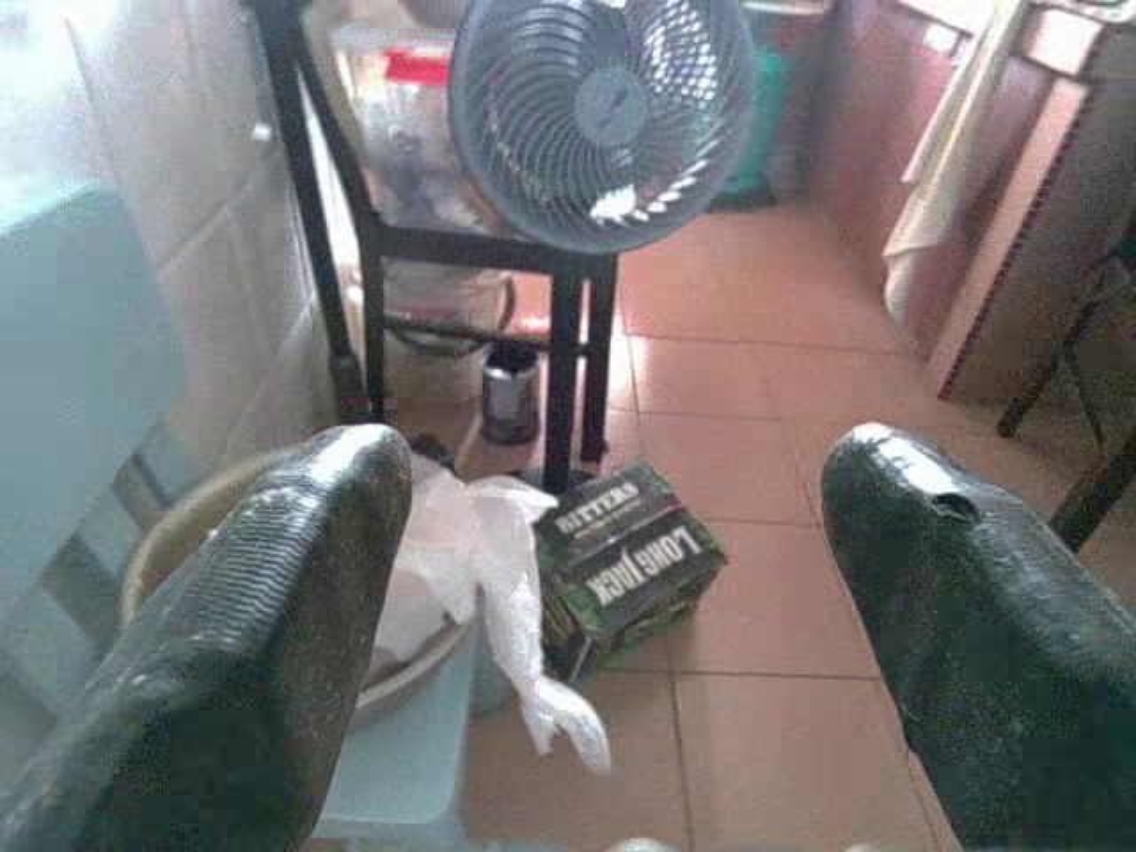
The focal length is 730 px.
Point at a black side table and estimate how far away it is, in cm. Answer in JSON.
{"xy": [568, 357], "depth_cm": 87.7}
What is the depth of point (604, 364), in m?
1.11
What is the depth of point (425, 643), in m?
0.55
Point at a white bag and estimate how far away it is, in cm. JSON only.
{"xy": [471, 549], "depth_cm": 54.1}
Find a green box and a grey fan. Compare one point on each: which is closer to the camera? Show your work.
Green box: pixel (631, 561), depth: about 90.2 cm
Grey fan: pixel (604, 105), depth: about 56.5 cm
Comparison: 56.5 < 90.2
Closer: grey fan
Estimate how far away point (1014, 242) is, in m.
1.25
